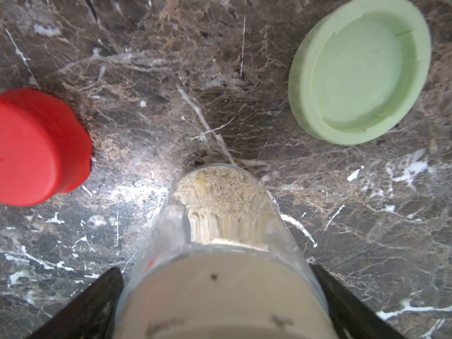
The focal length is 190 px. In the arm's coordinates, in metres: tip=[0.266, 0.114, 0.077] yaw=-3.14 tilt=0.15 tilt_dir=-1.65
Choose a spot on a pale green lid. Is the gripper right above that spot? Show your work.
Pale green lid: at (361, 70)
Spot straight below the gripper: (214, 205)
Error right in the picture ~ 0.093 m
Error up in the picture ~ 0.097 m
Picture right, in the arm's axes = (cos(yaw), sin(yaw)) = (cos(-3.14), sin(-3.14)) = (-1.000, -0.002)
Picture up, in the arm's axes = (-sin(yaw), cos(yaw)) = (0.002, -1.000)
Move = error right * picture right + error up * picture up = 0.093 * (-1.000, -0.002) + 0.097 * (0.002, -1.000) = (-0.093, -0.097) m
Target = tip + move = (0.266, 0.114) + (-0.093, -0.097) = (0.173, 0.017) m
Length of the move = sqrt((-0.093)**2 + (-0.097)**2) = 0.134 m
Lined up (within 0.02 m)? 0.134 >= 0.02, so no
